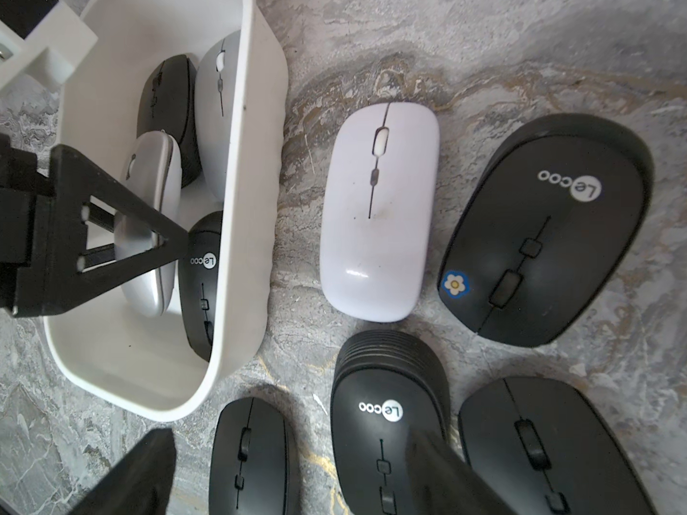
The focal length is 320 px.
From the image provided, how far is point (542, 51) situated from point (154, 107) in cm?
23.8

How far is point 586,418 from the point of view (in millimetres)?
149

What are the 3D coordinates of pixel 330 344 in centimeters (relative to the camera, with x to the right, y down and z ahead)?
(-1.0, 5.1, 20.3)

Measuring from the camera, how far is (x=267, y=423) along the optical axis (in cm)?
19.5

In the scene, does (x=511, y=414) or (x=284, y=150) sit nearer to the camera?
(x=511, y=414)

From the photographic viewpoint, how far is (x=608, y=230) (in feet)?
0.47

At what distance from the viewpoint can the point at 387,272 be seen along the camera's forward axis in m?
0.17

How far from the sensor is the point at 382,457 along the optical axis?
162 millimetres

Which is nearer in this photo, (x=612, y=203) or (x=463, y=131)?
(x=612, y=203)

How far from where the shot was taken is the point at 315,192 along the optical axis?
211 millimetres

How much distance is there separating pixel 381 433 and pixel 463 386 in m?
0.05

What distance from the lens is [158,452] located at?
0.08m

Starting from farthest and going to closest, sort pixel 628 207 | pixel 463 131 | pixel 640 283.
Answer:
1. pixel 463 131
2. pixel 640 283
3. pixel 628 207

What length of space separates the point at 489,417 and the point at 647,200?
0.332 feet

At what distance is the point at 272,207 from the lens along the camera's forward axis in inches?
7.96

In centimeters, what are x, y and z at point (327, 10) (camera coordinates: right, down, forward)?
(-1.2, -15.1, 21.4)

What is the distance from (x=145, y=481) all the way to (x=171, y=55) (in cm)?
26.5

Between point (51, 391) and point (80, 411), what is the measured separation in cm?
5.2

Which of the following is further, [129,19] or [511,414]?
[129,19]

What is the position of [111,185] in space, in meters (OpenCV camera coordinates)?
(-0.110, -0.032, 0.137)

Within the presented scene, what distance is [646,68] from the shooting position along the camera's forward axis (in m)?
0.17

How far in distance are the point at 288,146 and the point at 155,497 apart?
19.3 cm

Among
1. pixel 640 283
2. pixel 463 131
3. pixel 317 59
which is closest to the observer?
pixel 640 283
